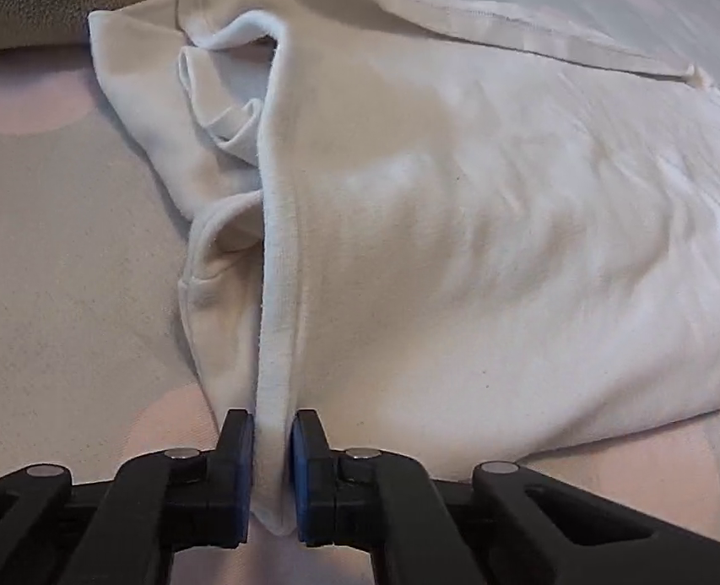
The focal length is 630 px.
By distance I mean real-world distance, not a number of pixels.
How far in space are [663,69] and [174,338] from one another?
0.408 m

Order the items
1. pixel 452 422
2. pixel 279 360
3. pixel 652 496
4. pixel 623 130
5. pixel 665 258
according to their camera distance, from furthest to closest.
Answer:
pixel 623 130
pixel 665 258
pixel 652 496
pixel 452 422
pixel 279 360

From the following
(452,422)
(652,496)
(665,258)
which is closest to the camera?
(452,422)

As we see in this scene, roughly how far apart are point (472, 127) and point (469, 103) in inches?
0.82

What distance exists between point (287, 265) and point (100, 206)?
0.081 meters

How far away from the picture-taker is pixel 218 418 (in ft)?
0.516

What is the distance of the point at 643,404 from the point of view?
0.205 meters

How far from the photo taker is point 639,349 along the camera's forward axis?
0.212 meters

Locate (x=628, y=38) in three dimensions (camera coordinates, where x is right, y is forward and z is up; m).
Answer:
(0.249, 0.496, 0.223)

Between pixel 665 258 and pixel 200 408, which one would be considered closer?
pixel 200 408

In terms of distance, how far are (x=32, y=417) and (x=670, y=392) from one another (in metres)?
0.212

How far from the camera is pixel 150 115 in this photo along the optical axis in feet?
0.671

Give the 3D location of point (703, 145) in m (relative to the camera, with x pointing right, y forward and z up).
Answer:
(0.226, 0.356, 0.092)

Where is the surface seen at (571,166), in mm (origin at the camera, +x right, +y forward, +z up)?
(96, 265, 55)

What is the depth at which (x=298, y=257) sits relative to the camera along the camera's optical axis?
0.154 m

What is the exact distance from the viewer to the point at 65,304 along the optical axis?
16.7 centimetres

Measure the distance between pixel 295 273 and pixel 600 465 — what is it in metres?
0.122

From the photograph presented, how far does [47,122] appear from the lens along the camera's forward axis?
0.206 metres

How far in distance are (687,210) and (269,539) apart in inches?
10.02

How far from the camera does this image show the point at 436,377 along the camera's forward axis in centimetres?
17.3

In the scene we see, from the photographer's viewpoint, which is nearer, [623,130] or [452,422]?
[452,422]

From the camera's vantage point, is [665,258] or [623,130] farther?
[623,130]

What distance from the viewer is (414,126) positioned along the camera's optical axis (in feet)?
0.769
